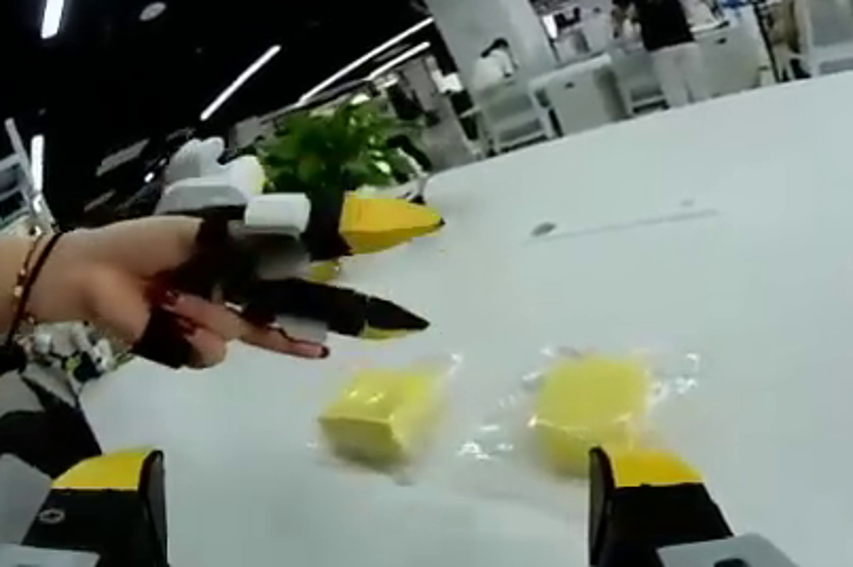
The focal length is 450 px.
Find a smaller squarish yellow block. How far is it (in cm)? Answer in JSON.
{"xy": [379, 419], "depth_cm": 32.4}
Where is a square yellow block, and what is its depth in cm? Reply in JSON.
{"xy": [591, 398], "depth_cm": 23.8}
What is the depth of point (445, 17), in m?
5.071
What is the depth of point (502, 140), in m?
3.421
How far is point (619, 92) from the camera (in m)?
2.764
